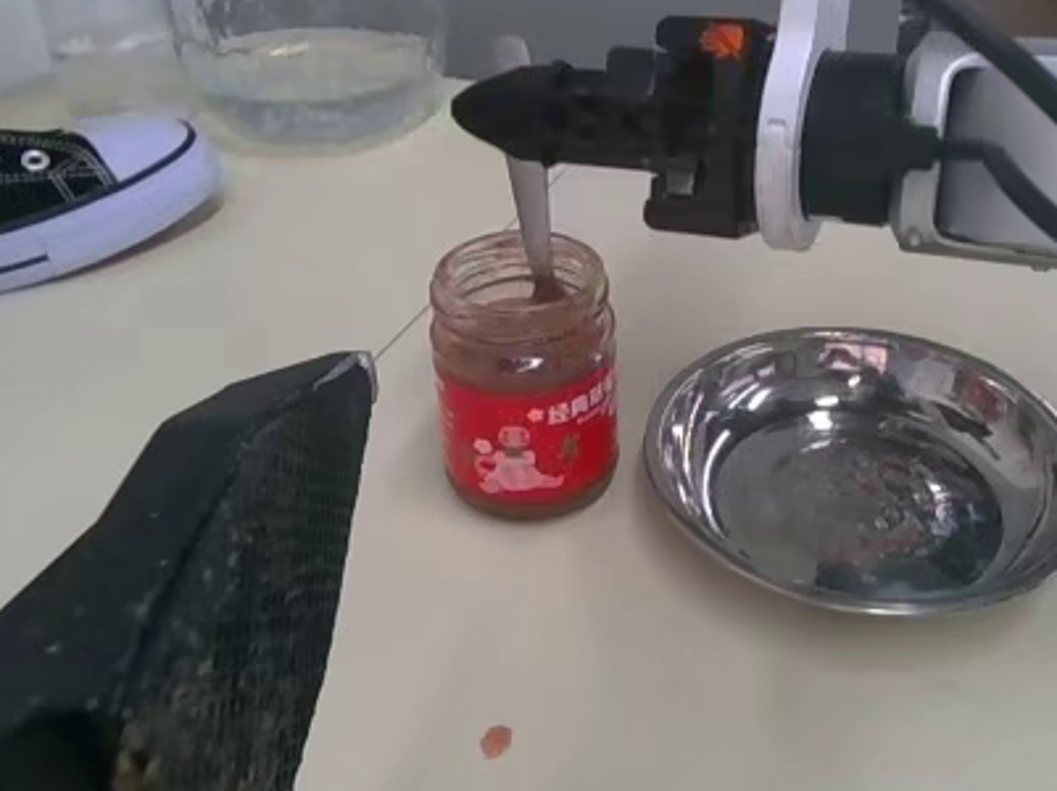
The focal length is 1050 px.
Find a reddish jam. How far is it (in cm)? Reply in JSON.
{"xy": [520, 296], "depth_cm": 31.2}
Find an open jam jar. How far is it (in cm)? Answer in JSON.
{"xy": [520, 378], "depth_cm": 31.1}
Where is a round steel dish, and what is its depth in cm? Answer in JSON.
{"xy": [868, 502], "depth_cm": 34.4}
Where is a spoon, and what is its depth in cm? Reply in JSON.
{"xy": [531, 214], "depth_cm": 30.7}
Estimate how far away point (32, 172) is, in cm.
47.1
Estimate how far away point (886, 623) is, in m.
0.305
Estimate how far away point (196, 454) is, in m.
0.072
